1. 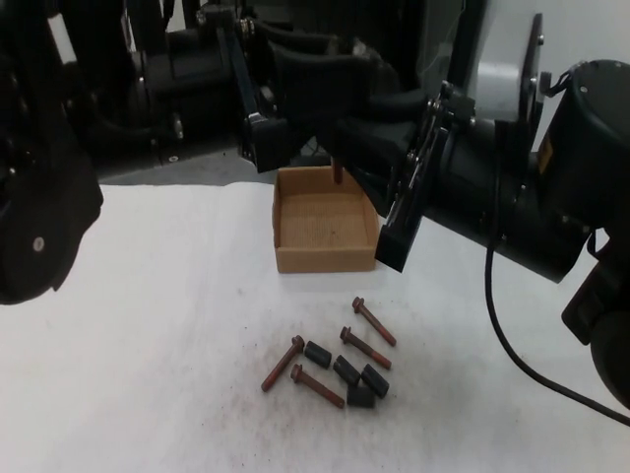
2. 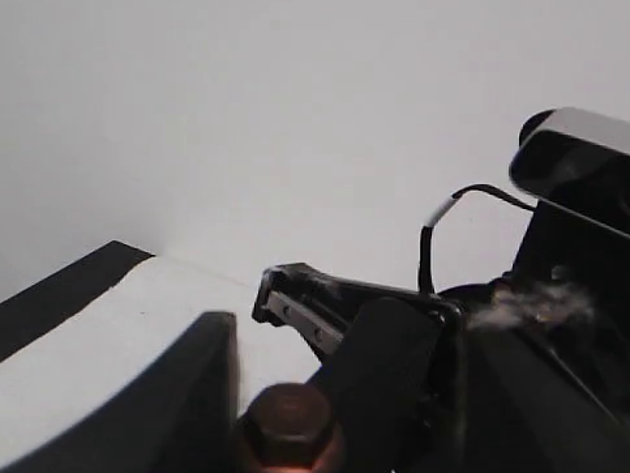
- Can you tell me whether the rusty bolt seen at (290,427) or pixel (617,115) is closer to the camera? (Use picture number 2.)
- the rusty bolt seen at (290,427)
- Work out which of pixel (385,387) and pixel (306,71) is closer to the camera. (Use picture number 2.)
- pixel (385,387)
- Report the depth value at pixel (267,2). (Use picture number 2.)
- 61.7 centimeters
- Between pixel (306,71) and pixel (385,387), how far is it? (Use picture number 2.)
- 52.8 centimeters
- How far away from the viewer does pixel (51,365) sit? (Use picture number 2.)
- 63.2 centimeters
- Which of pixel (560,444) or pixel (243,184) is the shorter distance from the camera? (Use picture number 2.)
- pixel (560,444)
